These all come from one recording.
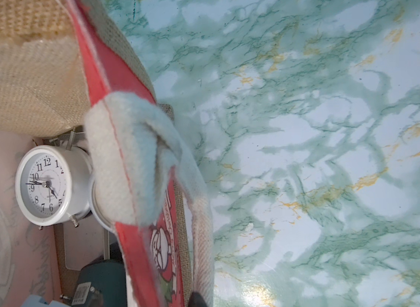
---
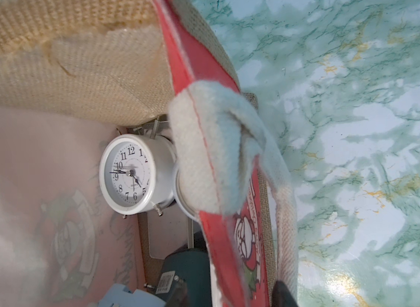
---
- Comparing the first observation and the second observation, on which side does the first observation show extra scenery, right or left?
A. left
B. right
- B
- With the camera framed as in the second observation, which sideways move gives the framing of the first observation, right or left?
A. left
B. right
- B
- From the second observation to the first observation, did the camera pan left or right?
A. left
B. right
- B
